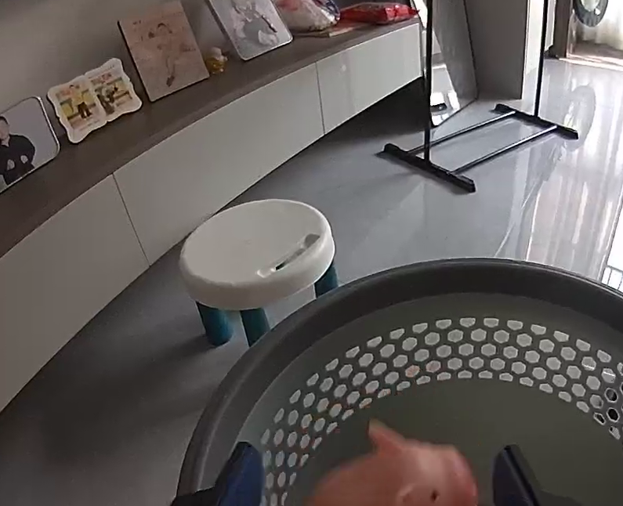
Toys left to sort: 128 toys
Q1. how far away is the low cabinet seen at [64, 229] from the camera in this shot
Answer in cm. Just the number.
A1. 63.0

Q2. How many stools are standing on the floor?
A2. There is one stool on the floor.

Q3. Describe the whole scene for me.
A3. A gripper is at a grey basket with rows of holes, with a blurry pink toy between its fingers. Behind it, a white stool with teal legs stands on a shiny grey floor beside a long low cabinet topped with framed pictures. A black metal stand is further back, near a mirror.

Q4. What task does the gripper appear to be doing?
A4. Moving a pink toy into or out of a basket.

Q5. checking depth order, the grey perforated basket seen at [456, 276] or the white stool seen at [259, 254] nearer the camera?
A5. grey perforated basket

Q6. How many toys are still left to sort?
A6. There are 128 toys left to sort.

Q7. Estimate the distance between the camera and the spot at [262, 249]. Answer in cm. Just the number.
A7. 75.9

